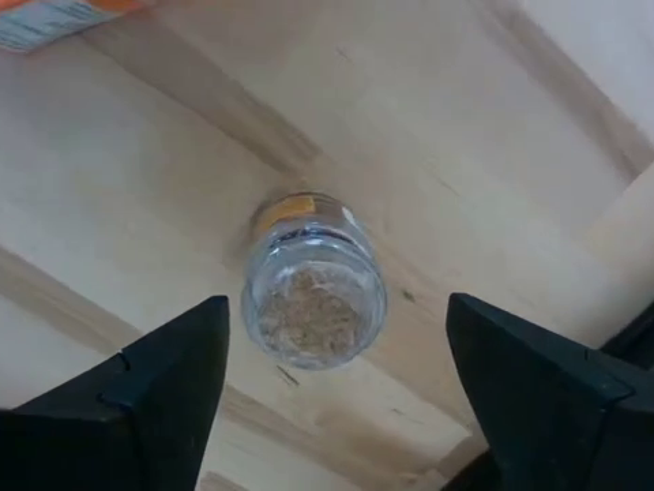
the small jar at (312, 288) to the spot at (401, 318) dist:
8 cm
estimated depth of the spot at (308, 188):
16 cm
more distant: the small jar at (312, 288) or the spot at (391, 52):
the spot at (391, 52)
the spot at (401, 318) distance from lens:
18 cm
estimated depth of the spot at (532, 87):
15 cm
depth to the spot at (390, 292):
17 cm
d(the spot at (23, 289), the spot at (271, 165)):
11 cm
the spot at (271, 165) depth from viewpoint:
15 cm
